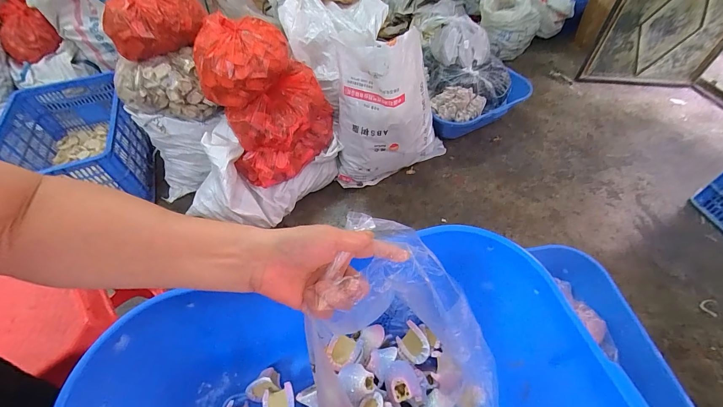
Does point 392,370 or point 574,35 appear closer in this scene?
point 392,370

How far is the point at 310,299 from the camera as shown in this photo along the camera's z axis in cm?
28.7

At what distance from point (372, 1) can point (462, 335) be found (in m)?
1.572

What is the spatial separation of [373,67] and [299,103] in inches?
11.32

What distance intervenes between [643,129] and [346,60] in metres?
1.531

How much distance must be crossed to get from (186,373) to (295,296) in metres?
0.323

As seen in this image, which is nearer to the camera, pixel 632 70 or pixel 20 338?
pixel 20 338

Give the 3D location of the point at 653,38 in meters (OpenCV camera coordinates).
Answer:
(1.522, -0.862, 1.642)

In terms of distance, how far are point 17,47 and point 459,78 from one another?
86.71 inches

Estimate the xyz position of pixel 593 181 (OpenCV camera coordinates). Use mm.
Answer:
(981, -92, 1332)

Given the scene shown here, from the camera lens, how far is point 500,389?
454 millimetres

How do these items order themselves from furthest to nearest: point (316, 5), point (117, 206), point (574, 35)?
point (574, 35) → point (316, 5) → point (117, 206)

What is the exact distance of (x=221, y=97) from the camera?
100.4 cm

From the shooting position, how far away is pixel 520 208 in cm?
125.4

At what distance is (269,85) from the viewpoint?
1061mm

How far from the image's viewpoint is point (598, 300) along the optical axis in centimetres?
87.2

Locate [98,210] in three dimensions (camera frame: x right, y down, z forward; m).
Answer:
(-0.206, 0.005, 0.247)

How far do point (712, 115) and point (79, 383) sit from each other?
2479mm

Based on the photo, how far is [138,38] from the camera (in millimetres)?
997

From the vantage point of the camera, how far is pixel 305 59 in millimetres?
1300

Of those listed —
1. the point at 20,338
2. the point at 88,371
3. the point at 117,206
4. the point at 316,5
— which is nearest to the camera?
the point at 117,206

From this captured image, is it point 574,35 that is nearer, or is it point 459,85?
point 459,85

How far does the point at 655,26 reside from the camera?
5.247ft
